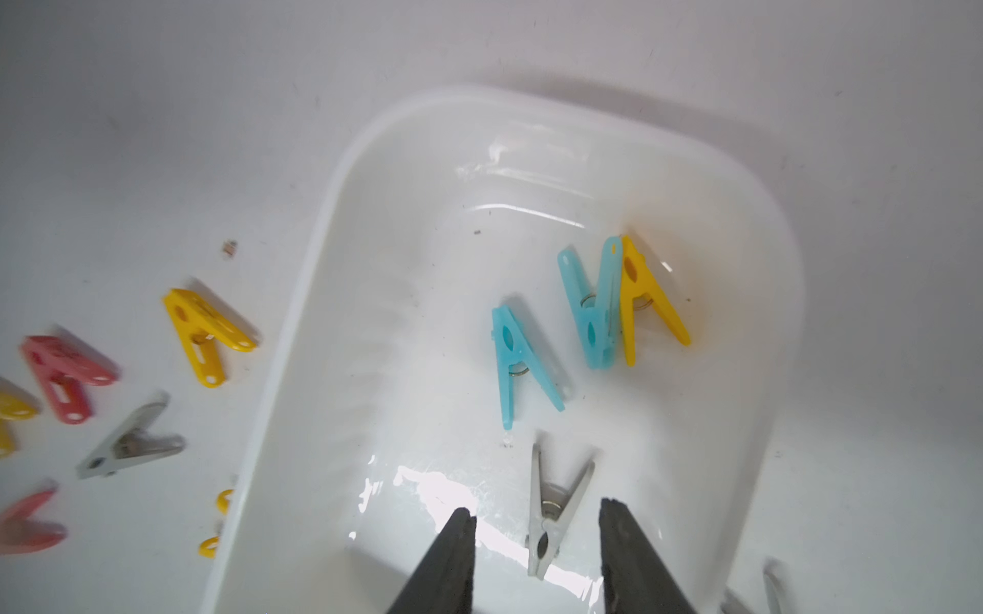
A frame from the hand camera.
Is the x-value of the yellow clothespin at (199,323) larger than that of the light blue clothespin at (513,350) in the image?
no
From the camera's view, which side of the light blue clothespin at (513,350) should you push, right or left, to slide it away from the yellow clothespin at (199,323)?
left
